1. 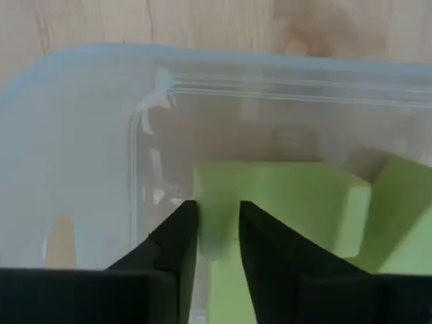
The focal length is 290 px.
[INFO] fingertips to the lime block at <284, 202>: 3.2 centimeters
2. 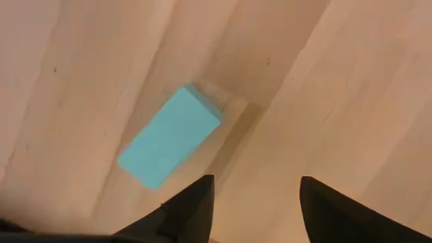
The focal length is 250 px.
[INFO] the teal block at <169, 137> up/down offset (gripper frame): up by 0.7 centimeters
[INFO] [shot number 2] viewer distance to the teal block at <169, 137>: 15.1 centimeters
